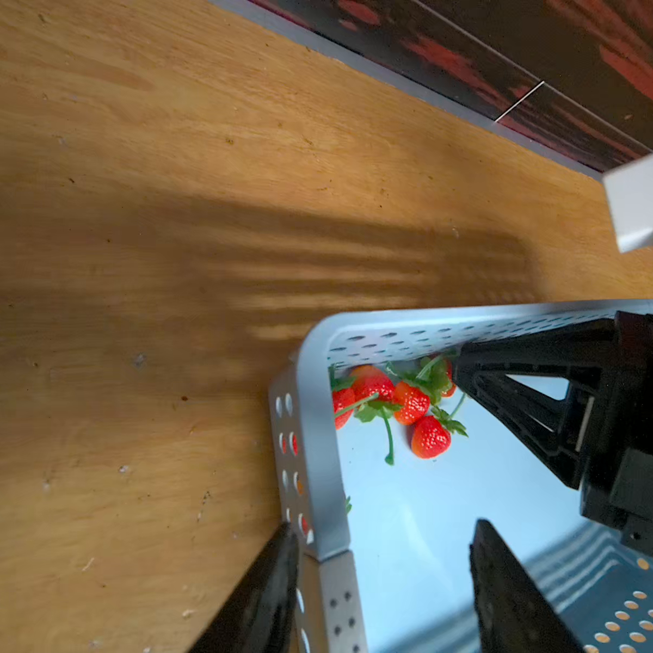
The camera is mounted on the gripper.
Q1. Approach-axis distance from fingertips to the strawberry near (410, 395), please.
A1. 11.2 centimetres

Q2. What's the left-right separation from the fingertips to the strawberry near (410, 395)?
A2. 2.3 centimetres right

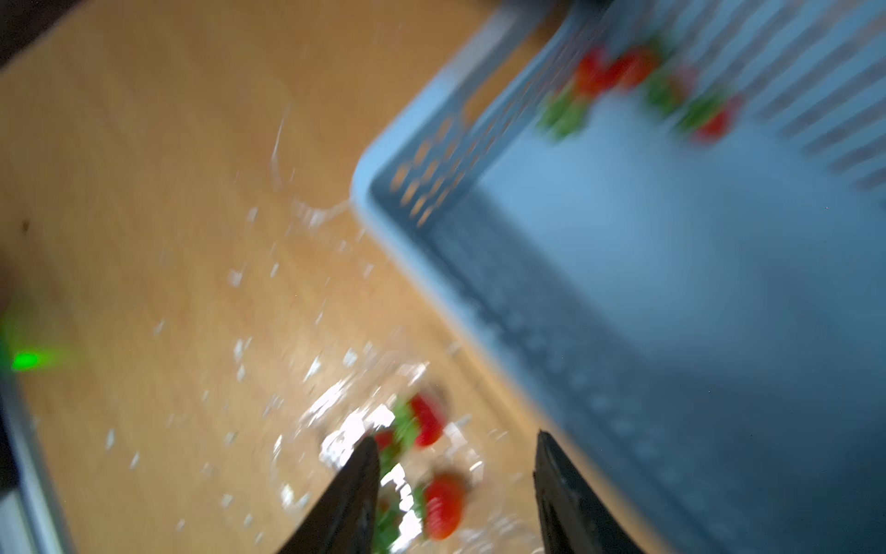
Q3. Approach-axis distance from fingertips to the strawberry near (441, 495), please.
A3. 4.4 centimetres

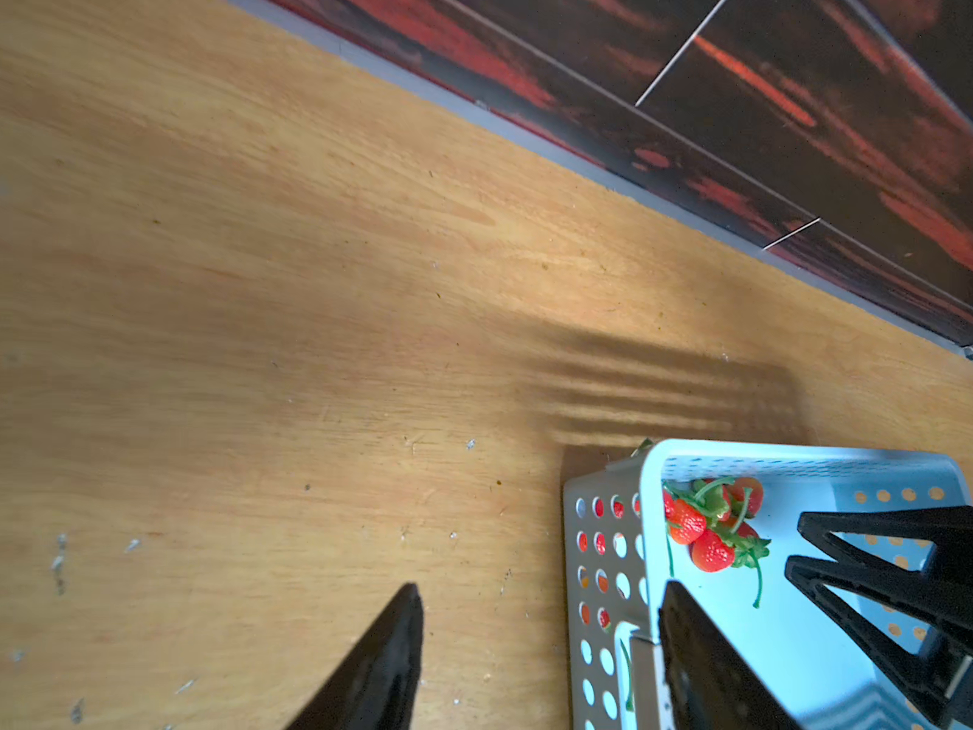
Q4. Approach-axis distance from fingertips to the strawberry near (711, 553), please.
A4. 10.7 centimetres

